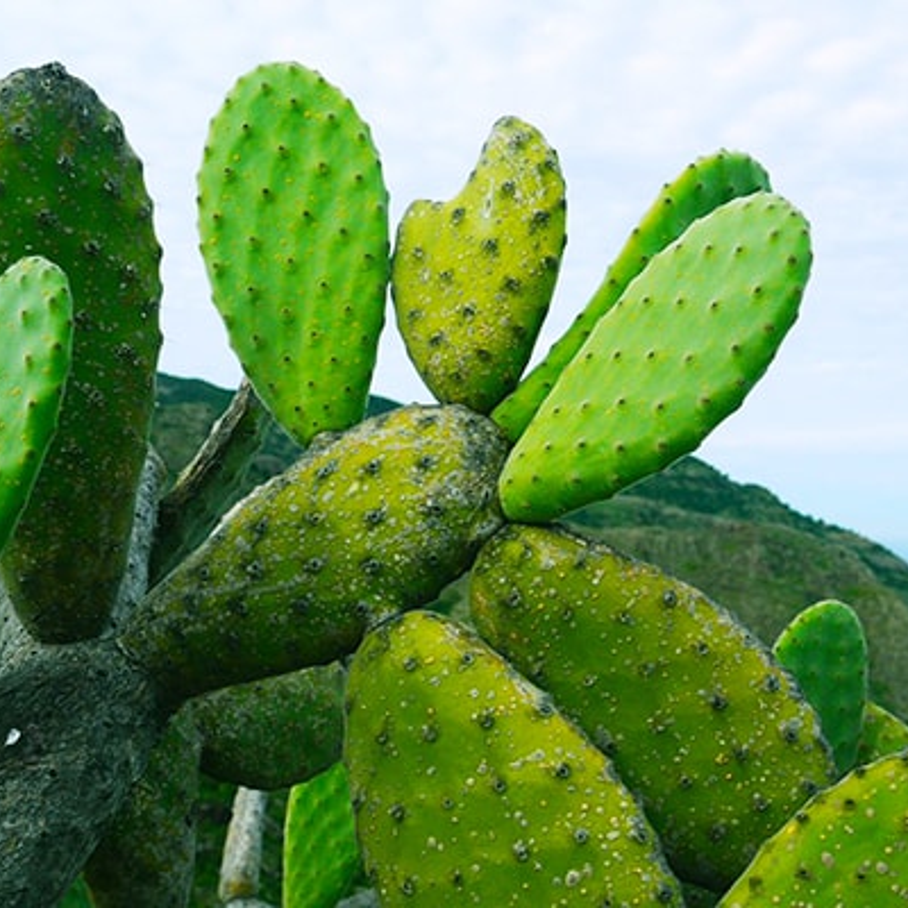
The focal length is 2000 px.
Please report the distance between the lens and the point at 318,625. 115 cm.
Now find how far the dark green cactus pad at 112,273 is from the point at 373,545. 22 cm.
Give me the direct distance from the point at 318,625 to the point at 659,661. 20 cm.
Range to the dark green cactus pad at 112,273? 116 cm.
